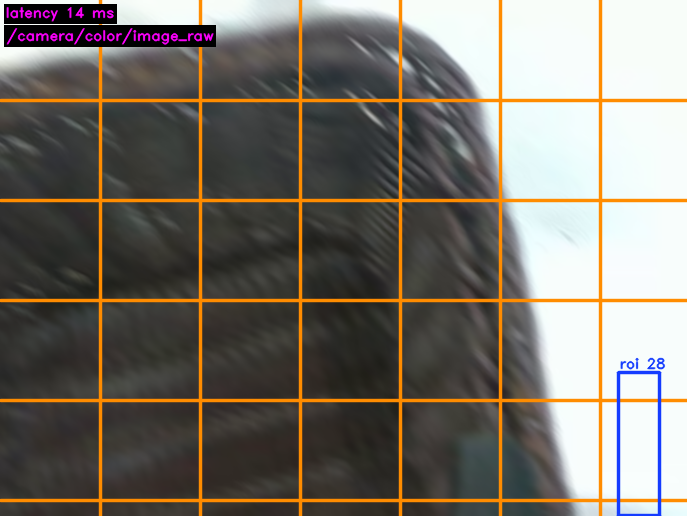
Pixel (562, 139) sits 0.38 meters from the camera.
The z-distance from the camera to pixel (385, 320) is 0.37 meters.
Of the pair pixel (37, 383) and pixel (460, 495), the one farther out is pixel (37, 383).
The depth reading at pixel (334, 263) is 0.38 meters.
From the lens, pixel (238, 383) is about 0.37 meters away.
